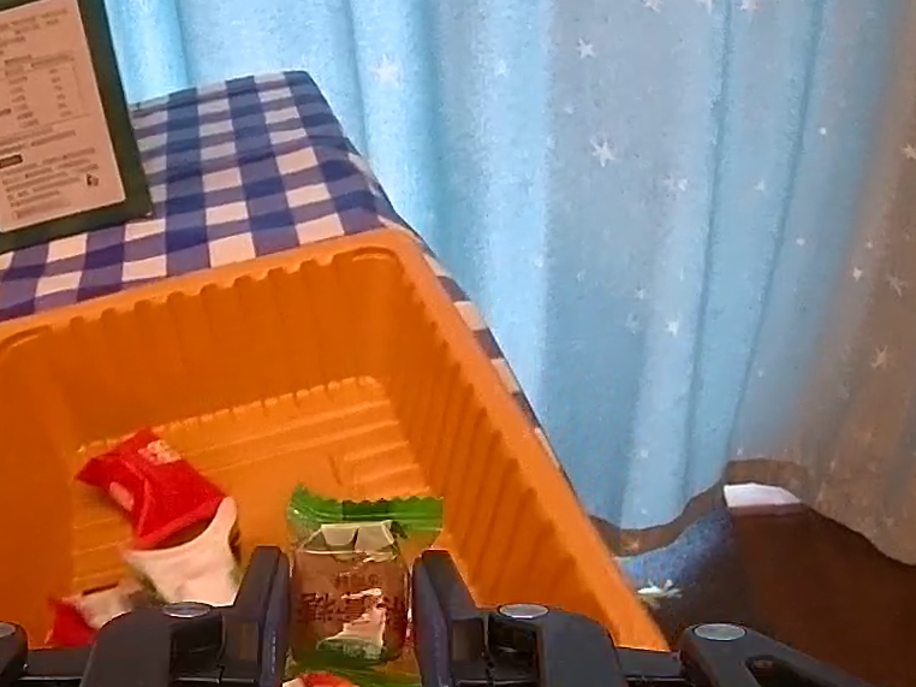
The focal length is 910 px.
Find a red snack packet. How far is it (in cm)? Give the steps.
Pixel: (148, 481)
Edges: (124, 512), (184, 459)
Size in the image = √((184 − 124)² + (512 − 459)²) = 80 px
Real size ≈ 3.5 cm
Distance from the camera = focal length × real size ÷ size in the image = 910 × 3.5 ÷ 80 = 39.8 cm
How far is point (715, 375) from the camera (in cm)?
107.8
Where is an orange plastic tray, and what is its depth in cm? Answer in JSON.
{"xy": [328, 362], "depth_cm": 44.5}
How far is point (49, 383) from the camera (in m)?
0.418
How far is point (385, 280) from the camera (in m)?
0.430
